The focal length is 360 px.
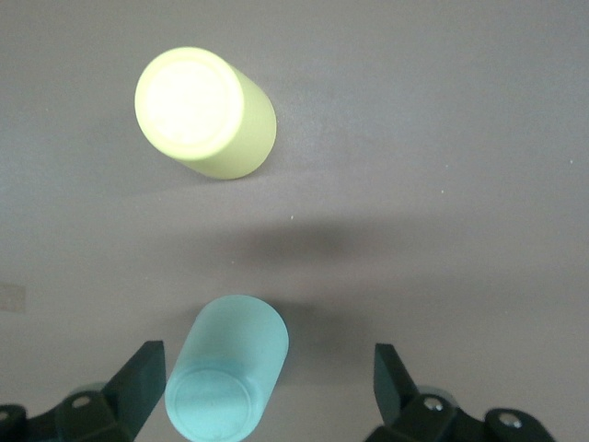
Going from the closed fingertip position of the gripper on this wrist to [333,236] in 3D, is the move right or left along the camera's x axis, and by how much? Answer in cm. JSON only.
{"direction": "right", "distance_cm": 3.8}

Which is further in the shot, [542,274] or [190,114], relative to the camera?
[542,274]

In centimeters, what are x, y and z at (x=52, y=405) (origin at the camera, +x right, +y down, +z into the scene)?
(-20.0, 15.0, 28.9)

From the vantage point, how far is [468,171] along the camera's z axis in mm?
259

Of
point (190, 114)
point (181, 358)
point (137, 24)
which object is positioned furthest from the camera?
point (137, 24)

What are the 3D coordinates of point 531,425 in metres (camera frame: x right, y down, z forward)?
(0.062, 0.054, 0.094)

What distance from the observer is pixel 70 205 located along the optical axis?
0.890 feet

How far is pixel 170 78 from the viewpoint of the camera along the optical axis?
17.7cm

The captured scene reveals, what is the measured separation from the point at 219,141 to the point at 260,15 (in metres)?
0.128

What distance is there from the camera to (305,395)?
0.281 metres

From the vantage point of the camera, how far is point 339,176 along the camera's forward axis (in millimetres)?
263

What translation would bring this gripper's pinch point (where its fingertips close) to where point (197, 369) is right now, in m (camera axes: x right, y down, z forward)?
(-0.044, 0.021, 0.031)

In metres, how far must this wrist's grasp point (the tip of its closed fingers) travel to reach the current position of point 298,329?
0.115

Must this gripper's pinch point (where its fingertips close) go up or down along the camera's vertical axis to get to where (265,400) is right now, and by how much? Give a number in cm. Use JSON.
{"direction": "down", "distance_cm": 4.4}

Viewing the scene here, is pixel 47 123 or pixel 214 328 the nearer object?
pixel 214 328

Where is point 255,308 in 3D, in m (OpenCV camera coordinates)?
(-0.030, 0.063, 0.260)

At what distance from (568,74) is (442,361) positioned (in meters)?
0.228

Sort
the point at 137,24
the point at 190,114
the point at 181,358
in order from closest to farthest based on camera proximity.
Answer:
the point at 190,114 < the point at 181,358 < the point at 137,24

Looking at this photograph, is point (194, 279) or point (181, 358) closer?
point (181, 358)

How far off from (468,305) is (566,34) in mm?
204

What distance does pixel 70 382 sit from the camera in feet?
0.940

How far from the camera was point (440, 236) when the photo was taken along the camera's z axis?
265 millimetres

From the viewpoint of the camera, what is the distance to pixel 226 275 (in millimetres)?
273

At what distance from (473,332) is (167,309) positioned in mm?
237

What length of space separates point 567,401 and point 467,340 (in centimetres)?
9.2

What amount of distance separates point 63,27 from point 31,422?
0.885ft

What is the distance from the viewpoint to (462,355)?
0.897ft
